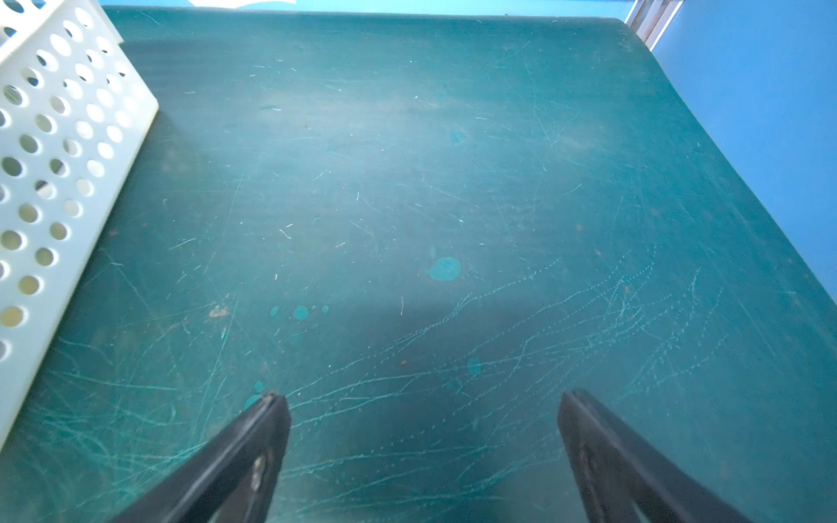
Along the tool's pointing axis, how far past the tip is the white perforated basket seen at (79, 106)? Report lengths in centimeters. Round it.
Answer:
Approx. 12 centimeters.
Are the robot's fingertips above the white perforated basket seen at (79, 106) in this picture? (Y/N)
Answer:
N.
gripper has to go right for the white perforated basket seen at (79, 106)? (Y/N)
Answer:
N.
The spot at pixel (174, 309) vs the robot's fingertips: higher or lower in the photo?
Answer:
Higher.
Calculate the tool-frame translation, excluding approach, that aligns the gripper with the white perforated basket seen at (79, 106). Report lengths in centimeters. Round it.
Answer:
Left: 20 centimeters, up: 8 centimeters.
